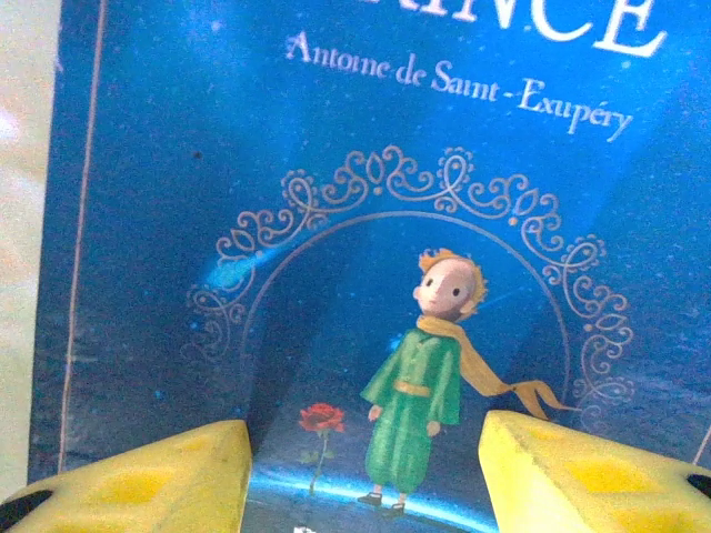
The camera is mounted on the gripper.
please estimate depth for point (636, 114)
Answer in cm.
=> 7.9 cm
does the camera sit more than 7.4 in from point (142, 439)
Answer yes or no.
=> no
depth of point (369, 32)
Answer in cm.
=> 7.7 cm
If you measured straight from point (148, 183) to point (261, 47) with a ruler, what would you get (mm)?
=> 35 mm
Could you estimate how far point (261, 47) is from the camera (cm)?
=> 7.9 cm
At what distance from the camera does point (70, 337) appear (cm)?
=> 9.5 cm
